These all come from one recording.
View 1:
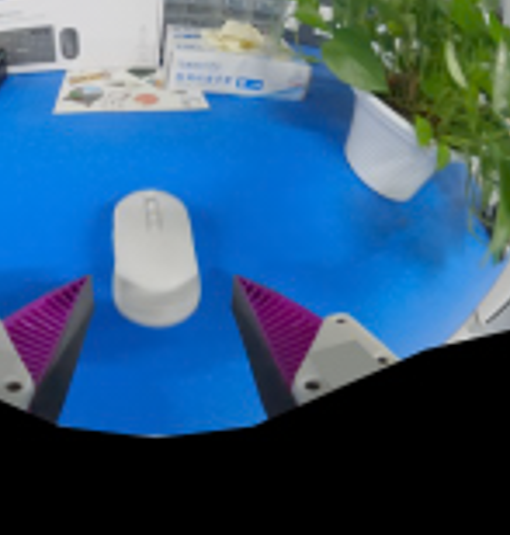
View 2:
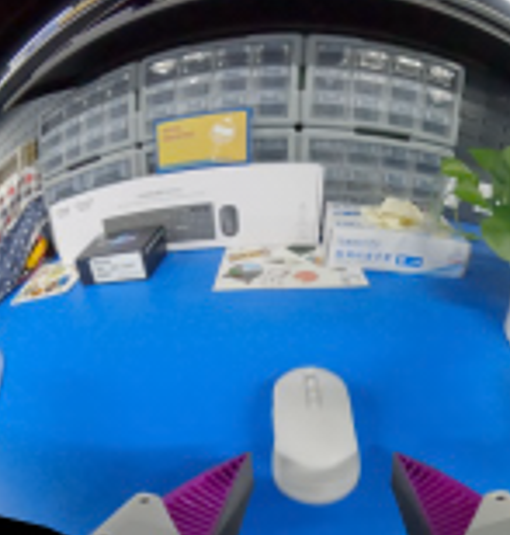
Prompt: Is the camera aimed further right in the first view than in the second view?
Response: yes

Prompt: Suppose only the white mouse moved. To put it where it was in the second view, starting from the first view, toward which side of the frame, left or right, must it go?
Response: right

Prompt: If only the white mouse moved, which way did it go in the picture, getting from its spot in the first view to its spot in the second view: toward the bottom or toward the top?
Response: toward the bottom

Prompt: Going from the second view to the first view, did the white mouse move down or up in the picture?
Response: up

